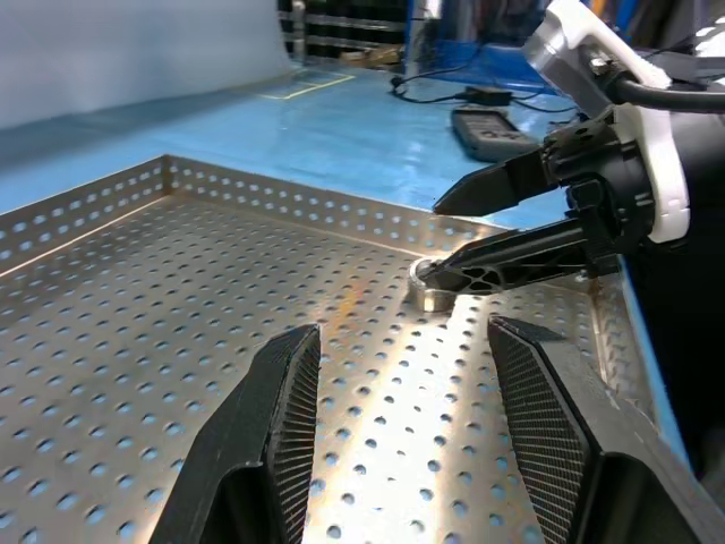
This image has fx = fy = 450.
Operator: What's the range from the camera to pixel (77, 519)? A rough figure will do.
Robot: 171 mm from the camera.
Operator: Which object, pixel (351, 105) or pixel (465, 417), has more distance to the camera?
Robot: Pixel (351, 105) is further away.
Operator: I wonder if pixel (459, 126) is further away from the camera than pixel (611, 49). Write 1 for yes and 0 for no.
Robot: 1
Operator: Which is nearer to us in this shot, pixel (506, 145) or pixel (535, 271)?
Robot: Pixel (535, 271) is in front.
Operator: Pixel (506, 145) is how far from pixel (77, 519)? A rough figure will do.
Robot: About 590 mm, straight-line.
